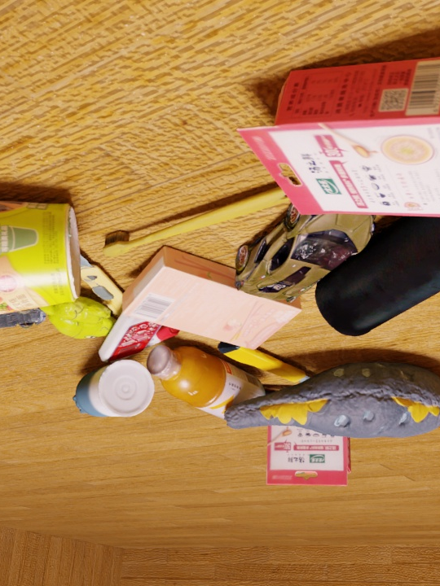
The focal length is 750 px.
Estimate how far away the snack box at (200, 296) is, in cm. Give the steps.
Edge pixels: (135, 278), (284, 326)
Real size across the line of sight ≈ 15.2 cm
Size in the image = sqrt((284 - 135)^2 + (326 - 278)^2) = 157 px
Distance = focal length * real size / size in the image = 750 * 15.2 / 157 = 72.6 cm
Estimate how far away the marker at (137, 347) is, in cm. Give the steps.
Edge pixels: (106, 360), (177, 329)
Real size across the line of sight ≈ 9.2 cm
Size in the image = sqrt((177 - 106)^2 + (360 - 329)^2) = 77 px
Distance = focal length * real size / size in the image = 750 * 9.2 / 77 = 89.6 cm
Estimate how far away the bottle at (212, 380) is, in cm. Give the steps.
Edge pixels: (152, 349), (248, 399)
Real size across the line of sight ≈ 13.3 cm
Size in the image = sqrt((248 - 152)^2 + (399 - 349)^2) = 108 px
Distance = focal length * real size / size in the image = 750 * 13.3 / 108 = 92.4 cm
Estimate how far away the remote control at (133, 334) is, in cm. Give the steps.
Edge pixels: (133, 316), (105, 362)
Real size across the line of sight ≈ 5.7 cm
Size in the image = sqrt((133 - 105)^2 + (362 - 316)^2) = 54 px
Distance = focal length * real size / size in the image = 750 * 5.7 / 54 = 79.2 cm
